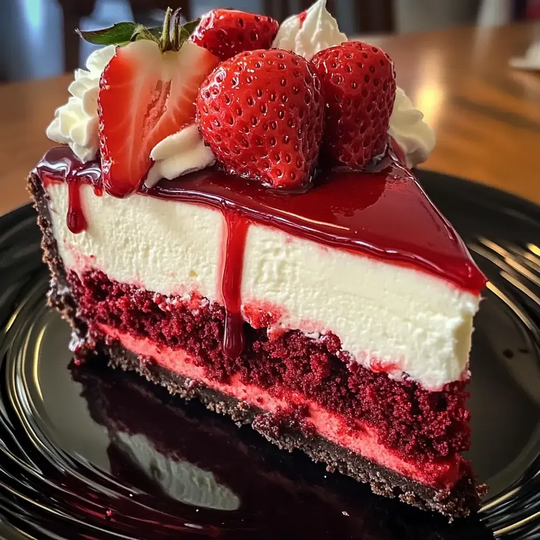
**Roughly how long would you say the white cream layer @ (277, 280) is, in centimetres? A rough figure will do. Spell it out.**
Eleven centimetres

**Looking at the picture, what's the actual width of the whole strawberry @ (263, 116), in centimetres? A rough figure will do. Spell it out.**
Three centimetres

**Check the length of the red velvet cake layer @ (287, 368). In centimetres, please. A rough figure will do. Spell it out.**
Eleven centimetres

